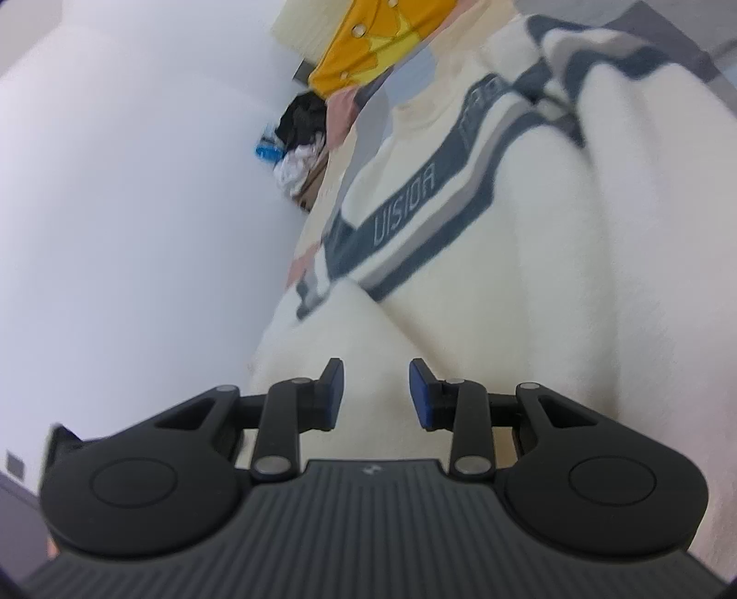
the white wall located at (x=115, y=184) range from camera: 1103 mm.
depth at the yellow garment located at (x=364, y=51): 932 mm.
the spot at (x=323, y=80) depth value: 1107 mm.
closer one (the spot at (x=137, y=414), the spot at (x=303, y=176)): The spot at (x=137, y=414).
d(the yellow garment located at (x=364, y=51), the white wall located at (x=115, y=184)): 1134 mm.
the spot at (x=195, y=384) depth (from camera): 1161 mm.
camera depth of the spot at (x=450, y=259): 303 mm.
